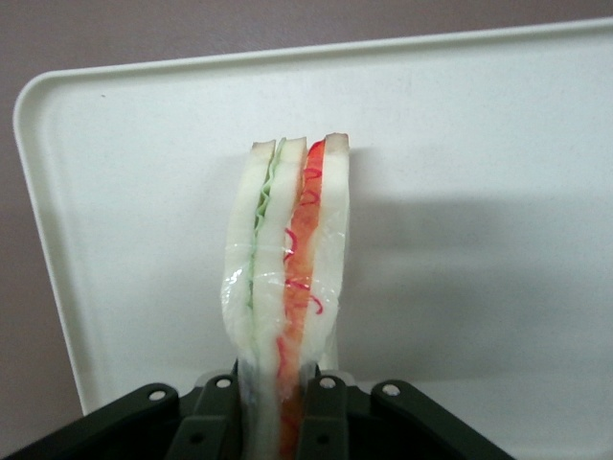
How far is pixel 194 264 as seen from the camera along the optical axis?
241 millimetres

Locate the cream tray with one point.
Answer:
(115, 192)

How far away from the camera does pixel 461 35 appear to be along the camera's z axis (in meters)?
0.19

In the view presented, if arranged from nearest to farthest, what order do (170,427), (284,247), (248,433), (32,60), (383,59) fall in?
(170,427) → (248,433) → (284,247) → (383,59) → (32,60)

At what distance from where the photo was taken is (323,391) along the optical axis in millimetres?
113

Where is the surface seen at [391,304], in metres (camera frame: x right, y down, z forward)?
(0.051, 0.043, 0.230)

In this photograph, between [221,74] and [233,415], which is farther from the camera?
[221,74]

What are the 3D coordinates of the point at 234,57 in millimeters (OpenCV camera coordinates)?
(-41, -97, 201)

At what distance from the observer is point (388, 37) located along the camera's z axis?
0.20m

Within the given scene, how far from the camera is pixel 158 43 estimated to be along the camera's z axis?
8.30 inches

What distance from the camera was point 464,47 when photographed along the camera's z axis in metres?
0.19

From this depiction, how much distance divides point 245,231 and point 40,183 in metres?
0.18

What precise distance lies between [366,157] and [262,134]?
0.06 meters

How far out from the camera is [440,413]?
10.1 centimetres

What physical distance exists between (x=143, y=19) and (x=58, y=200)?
12.5cm

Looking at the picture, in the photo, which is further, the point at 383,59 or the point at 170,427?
the point at 383,59

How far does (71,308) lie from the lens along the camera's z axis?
0.26m

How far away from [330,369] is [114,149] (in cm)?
18.7

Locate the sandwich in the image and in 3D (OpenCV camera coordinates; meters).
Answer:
[286,287], at (-0.008, 0.018, 0.129)
